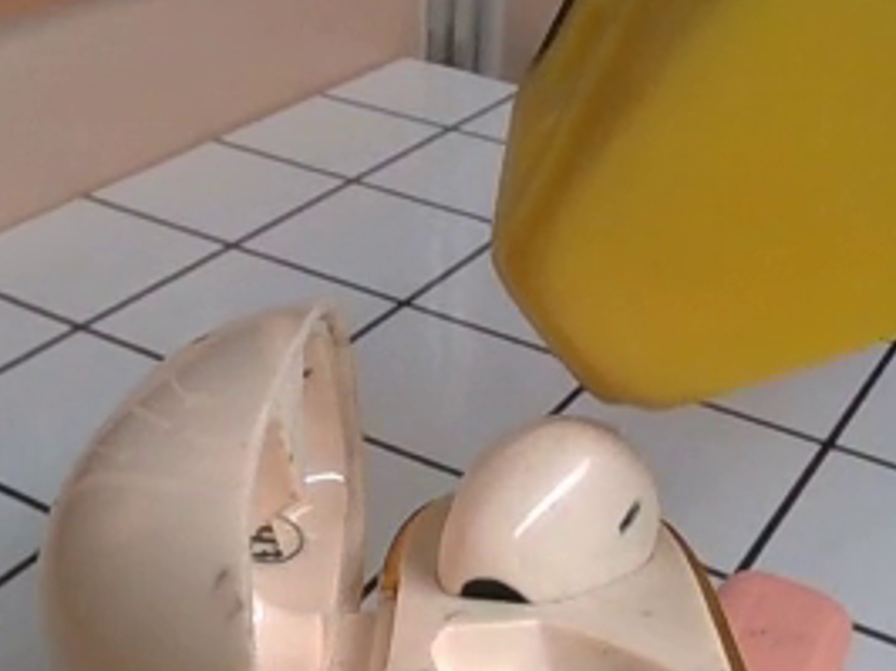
1. Is the strip of image to the left of the lid seen at 200,564 wider than the strip to its right? Return JSON.
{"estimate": "no"}
2. Which half of the photo would you search to find the lid seen at 200,564, left or right? Return JSON.
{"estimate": "left"}
